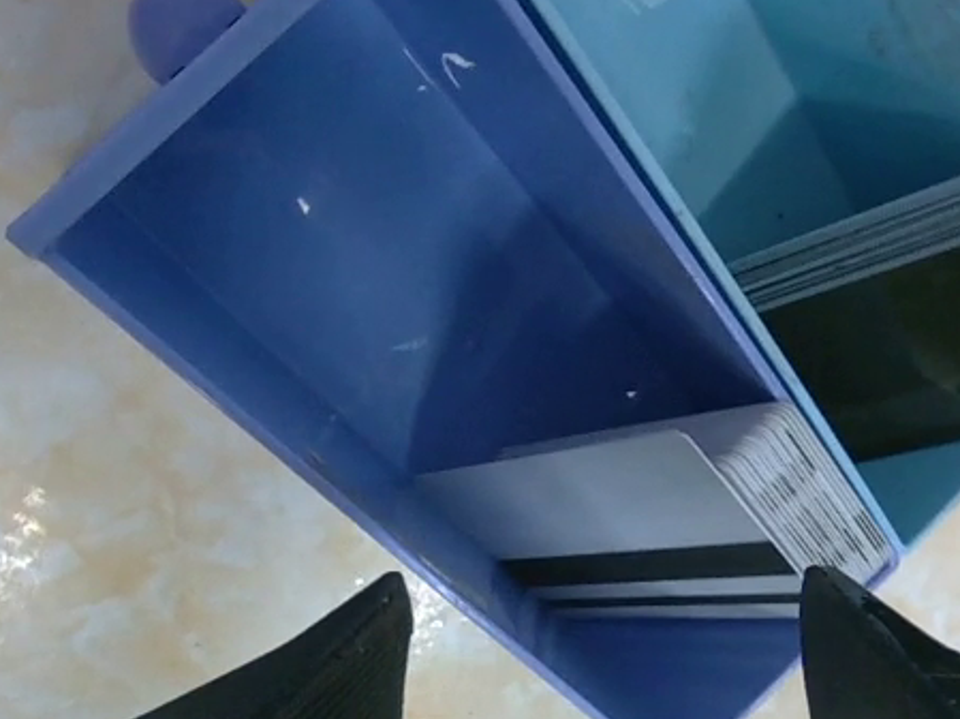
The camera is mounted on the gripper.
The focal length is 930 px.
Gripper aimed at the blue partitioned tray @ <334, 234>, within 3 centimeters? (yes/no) no
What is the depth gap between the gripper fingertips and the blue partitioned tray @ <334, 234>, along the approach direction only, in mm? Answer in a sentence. In the pointing direction, the distance still to close between the jaws and the blue partitioned tray @ <334, 234> is 87 millimeters.
